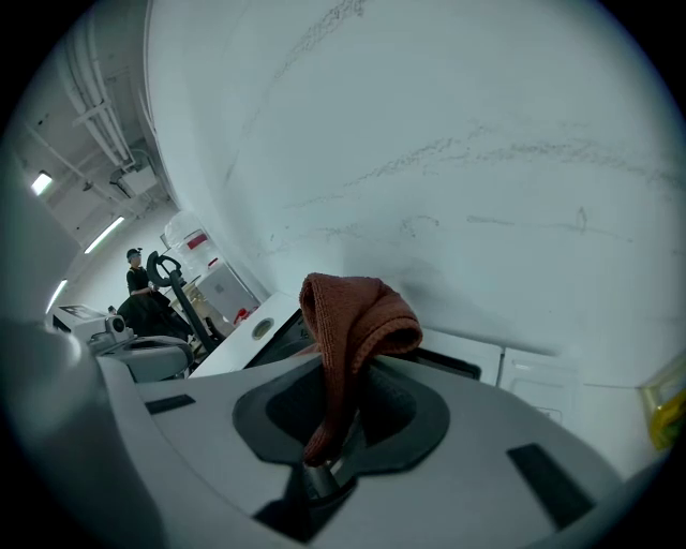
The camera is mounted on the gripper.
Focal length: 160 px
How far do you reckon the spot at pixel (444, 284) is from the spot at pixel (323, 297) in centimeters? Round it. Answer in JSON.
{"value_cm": 9}
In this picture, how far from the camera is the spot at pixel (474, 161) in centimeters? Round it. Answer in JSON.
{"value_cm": 6}
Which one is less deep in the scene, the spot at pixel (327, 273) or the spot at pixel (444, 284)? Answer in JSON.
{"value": "spot at pixel (444, 284)"}
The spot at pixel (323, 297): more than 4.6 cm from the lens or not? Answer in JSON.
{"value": true}
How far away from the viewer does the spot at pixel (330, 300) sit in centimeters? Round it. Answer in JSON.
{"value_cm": 10}
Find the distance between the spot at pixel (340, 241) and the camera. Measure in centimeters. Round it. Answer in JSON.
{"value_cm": 16}
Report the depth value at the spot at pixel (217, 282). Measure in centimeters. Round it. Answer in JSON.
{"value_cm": 104}
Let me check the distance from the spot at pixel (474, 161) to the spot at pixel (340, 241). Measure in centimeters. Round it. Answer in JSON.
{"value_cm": 12}
